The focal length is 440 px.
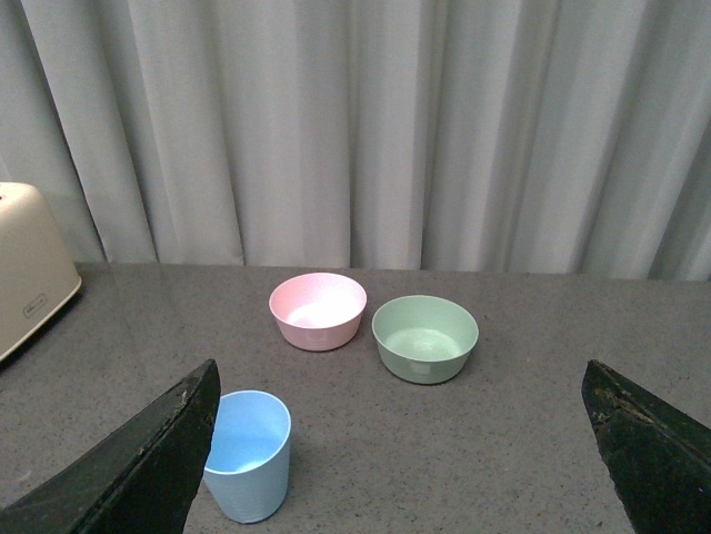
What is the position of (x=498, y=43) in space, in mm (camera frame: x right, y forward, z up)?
(176, 545, 283)

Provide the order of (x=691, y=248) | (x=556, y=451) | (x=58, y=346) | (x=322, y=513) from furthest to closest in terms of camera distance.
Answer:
1. (x=691, y=248)
2. (x=58, y=346)
3. (x=556, y=451)
4. (x=322, y=513)

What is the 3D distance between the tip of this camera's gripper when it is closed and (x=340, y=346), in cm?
44.0

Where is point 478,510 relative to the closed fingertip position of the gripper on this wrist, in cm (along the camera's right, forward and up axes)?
(9.2, 25.9, -17.2)

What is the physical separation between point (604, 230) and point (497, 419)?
1.361 feet

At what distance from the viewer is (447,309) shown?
53.8cm

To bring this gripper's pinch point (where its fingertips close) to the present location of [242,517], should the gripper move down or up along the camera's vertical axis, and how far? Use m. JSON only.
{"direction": "down", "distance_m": 0.167}

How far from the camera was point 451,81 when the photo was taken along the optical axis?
1.933 feet

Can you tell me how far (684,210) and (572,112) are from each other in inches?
9.70

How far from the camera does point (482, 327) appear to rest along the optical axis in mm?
567

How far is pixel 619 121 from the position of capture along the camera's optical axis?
0.583m

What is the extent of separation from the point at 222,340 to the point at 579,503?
409 millimetres

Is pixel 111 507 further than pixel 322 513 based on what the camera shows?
No

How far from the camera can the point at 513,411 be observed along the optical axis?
44.8cm

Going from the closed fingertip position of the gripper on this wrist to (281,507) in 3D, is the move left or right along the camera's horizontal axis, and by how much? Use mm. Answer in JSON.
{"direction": "left", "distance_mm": 69}

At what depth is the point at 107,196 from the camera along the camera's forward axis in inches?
25.21

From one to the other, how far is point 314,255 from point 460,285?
8.96 inches

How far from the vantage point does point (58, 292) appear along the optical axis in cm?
58.1

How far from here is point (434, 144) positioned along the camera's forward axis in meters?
0.634

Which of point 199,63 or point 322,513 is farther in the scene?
point 199,63

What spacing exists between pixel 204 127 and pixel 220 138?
0.087ft

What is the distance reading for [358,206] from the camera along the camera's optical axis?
0.675 m

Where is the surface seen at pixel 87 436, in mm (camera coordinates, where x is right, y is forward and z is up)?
(-260, 424, -159)

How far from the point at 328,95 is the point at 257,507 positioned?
47.4 centimetres

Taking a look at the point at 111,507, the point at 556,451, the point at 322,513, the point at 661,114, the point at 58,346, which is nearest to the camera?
the point at 111,507

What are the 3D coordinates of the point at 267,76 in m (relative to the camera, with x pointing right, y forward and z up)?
(-0.114, 0.563, 0.250)
